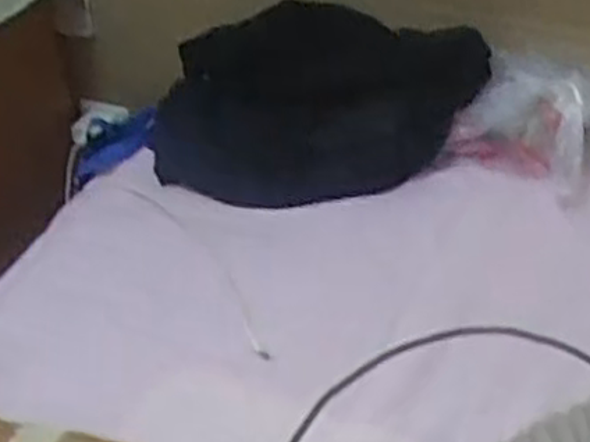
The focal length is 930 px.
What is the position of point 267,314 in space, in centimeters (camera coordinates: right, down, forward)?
(-2.6, 9.0, 89.3)

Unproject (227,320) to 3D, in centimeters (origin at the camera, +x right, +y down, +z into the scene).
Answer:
(-6.4, 9.5, 89.5)

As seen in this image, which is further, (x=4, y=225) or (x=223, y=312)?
(x=4, y=225)

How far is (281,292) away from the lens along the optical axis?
0.914 meters

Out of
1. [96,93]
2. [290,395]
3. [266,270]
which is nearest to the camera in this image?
[290,395]

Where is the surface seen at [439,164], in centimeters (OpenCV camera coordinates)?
(16.6, -6.5, 106.8)

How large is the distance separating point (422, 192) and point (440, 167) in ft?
0.198

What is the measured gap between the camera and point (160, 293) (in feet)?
3.045

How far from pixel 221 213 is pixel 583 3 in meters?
0.493

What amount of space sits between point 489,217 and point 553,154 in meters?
0.119

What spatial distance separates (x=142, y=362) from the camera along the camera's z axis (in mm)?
885

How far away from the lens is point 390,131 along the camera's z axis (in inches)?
44.21

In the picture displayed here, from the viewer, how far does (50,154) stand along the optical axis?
129.7 centimetres

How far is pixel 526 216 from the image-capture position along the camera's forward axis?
1.010 meters

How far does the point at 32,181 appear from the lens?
4.131 feet

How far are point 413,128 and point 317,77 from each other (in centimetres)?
13.3

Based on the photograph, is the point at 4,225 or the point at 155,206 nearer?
the point at 155,206

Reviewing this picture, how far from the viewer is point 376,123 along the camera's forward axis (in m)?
1.117

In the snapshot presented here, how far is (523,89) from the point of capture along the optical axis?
106.2 centimetres

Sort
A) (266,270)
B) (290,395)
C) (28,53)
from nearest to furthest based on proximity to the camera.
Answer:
(290,395), (266,270), (28,53)

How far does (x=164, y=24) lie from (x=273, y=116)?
0.244m

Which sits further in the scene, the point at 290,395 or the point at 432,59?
the point at 432,59

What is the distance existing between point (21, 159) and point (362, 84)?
1.518ft
